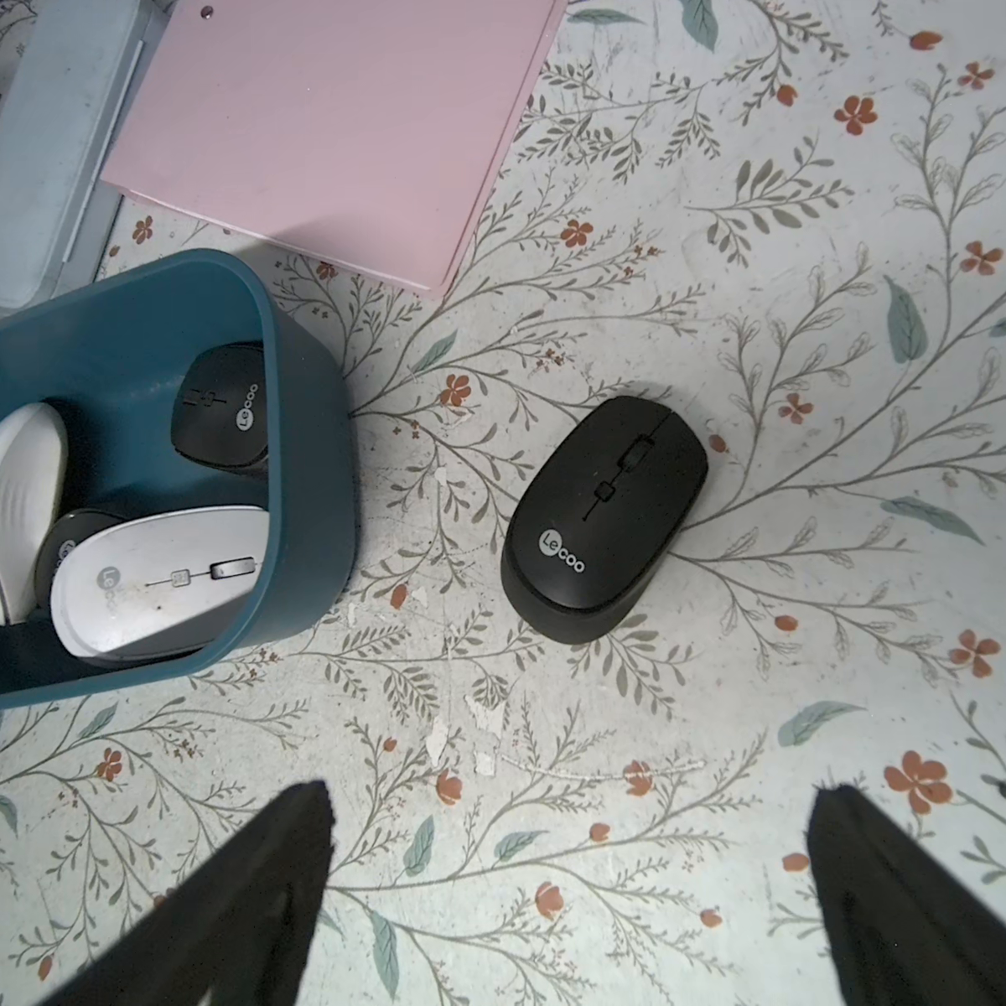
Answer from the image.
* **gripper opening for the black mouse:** 6 cm
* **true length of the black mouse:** 10 cm
